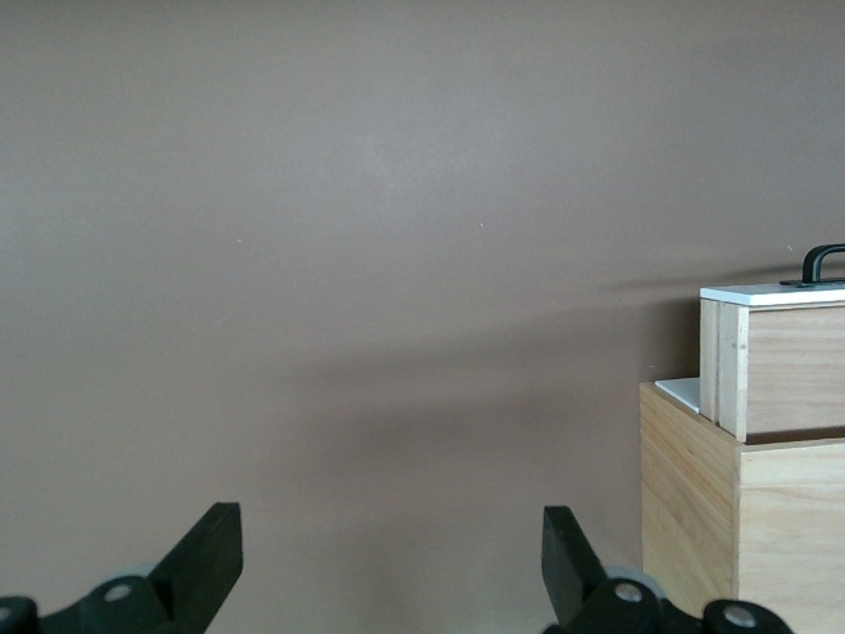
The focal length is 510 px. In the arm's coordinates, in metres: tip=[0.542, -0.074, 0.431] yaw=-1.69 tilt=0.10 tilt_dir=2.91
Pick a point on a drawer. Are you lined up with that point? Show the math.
Drawer: at (787, 358)
Where the gripper would land: (422, 304)
Gap right in the picture ≈ 0.312 m
Gap up in the picture ≈ -0.024 m
Picture right, in the arm's axes = (cos(yaw), sin(yaw)) = (cos(-1.69), sin(-1.69)) = (-0.119, -0.993)
Picture up, in the arm's axes = (-sin(yaw), cos(yaw)) = (0.993, -0.119)
Move = gap right * picture right + gap up * picture up = 0.312 * (-0.119, -0.993) + (-0.024) * (0.993, -0.119) = (-0.061, -0.307) m
Target = tip + move = (0.542, -0.074) + (-0.061, -0.307) = (0.481, -0.381) m
Length of the move = sqrt((-0.061)^2 + (-0.307)^2) = 0.313 m
Lined up (within 0.02 m)? 0.313 >= 0.02, so no
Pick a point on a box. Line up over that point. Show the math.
Box: at (738, 527)
Where the gripper would land: (422, 304)
Gap right in the picture ≈ 0.267 m
Gap up in the picture ≈ -0.161 m
Picture right, in the arm's axes = (cos(yaw), sin(yaw)) = (cos(-1.69), sin(-1.69)) = (-0.119, -0.993)
Picture up, in the arm's axes = (-sin(yaw), cos(yaw)) = (0.993, -0.119)
Move = gap right * picture right + gap up * picture up = 0.267 * (-0.119, -0.993) + (-0.161) * (0.993, -0.119) = (-0.192, -0.246) m
Target = tip + move = (0.542, -0.074) + (-0.192, -0.246) = (0.350, -0.320) m
Length of the move = sqrt((-0.192)^2 + (-0.246)^2) = 0.312 m
Lined up before the move (within 0.02 m)? 0.312 >= 0.02, so no
